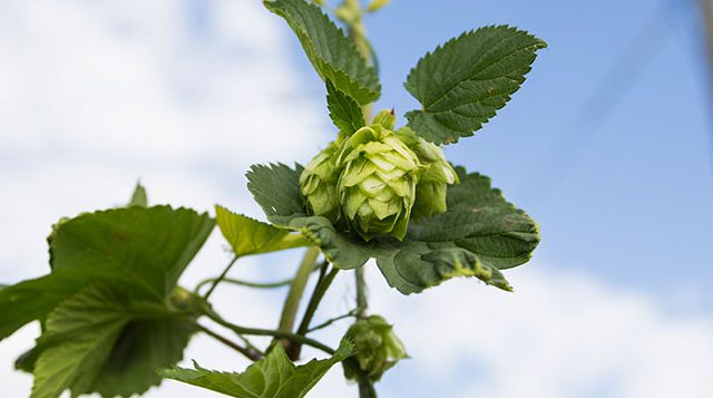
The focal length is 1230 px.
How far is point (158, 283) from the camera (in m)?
0.49
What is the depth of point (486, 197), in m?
0.42
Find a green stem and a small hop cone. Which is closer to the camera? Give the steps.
Green stem: pixel (264, 331), depth ≈ 46.2 cm
Small hop cone: pixel (377, 182), depth ≈ 36.7 cm
Depths: 36.7 < 46.2
Answer: small hop cone
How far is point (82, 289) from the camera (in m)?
0.47
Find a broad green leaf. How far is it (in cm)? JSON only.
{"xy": [426, 241], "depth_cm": 39.1}
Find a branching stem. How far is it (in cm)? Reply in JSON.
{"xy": [220, 278], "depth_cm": 48.1}
